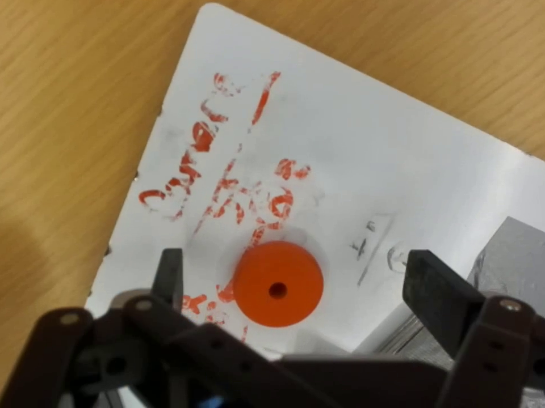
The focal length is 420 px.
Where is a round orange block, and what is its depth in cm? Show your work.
Location: (276, 278)
Endpoints: (233, 284), (323, 284)
Size in the image = 323 - 233 = 90 px
Real size ~ 3.7 cm
Distance from the camera = focal length * real size / size in the image = 420 * 3.7 / 90 = 17.3 cm
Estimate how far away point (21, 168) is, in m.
0.170
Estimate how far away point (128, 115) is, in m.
0.165
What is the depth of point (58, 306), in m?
0.189
